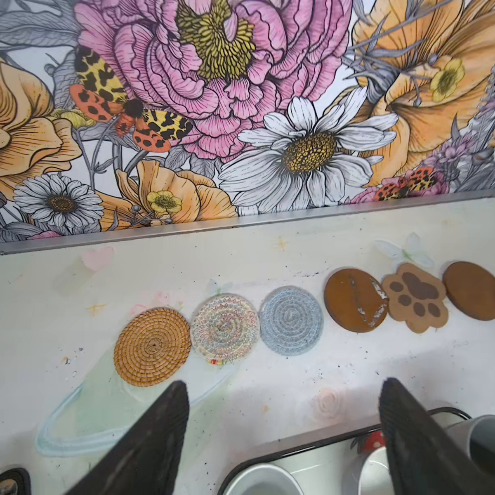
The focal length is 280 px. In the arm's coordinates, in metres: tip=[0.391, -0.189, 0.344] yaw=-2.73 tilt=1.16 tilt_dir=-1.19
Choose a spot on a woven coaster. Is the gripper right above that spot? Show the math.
Woven coaster: at (154, 342)
Spot straight below the gripper: (264, 463)
Error right in the picture ≈ -0.172 m
Error up in the picture ≈ 0.136 m
Picture right, in the arm's axes = (cos(yaw), sin(yaw)) = (cos(-2.73), sin(-2.73)) = (-0.916, -0.400)
Picture up, in the arm's axes = (-sin(yaw), cos(yaw)) = (0.400, -0.916)
Move = error right × picture right + error up × picture up = -0.172 × (-0.916, -0.400) + 0.136 × (0.400, -0.916) = (0.212, -0.056) m
Goal = tip + move = (0.391, -0.189) + (0.212, -0.056) = (0.603, -0.245) m
Distance to move = √(0.212² + (-0.056)²) = 0.219 m
Lined up (within 0.02 m)? 0.219 ≥ 0.02, so no
